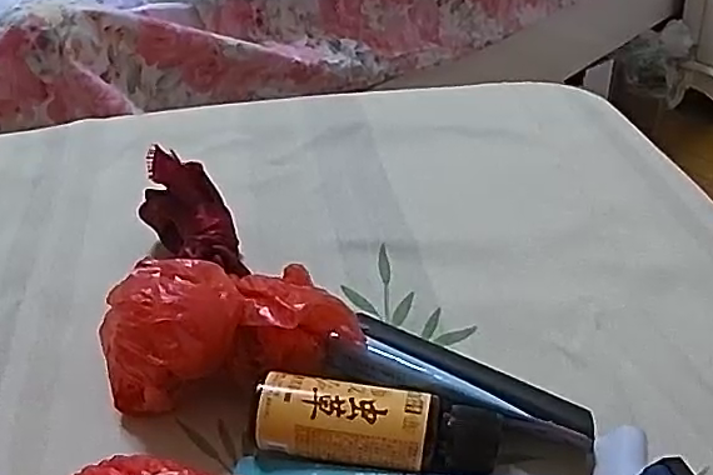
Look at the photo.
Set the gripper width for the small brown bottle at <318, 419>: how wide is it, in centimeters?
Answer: Somewhere near 2 cm.
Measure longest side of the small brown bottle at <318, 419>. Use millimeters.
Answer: 70 mm.
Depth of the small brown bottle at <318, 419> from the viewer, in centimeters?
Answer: Looks like 21 cm.
